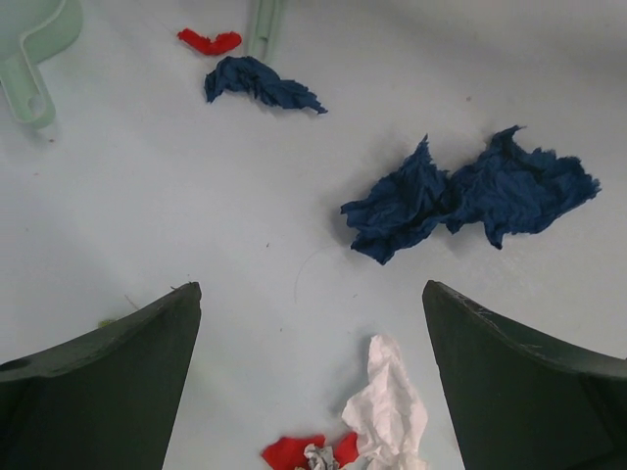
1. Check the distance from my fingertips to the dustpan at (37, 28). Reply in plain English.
Straight-line range from the fingertips to the dustpan at (37, 28): 13 inches.
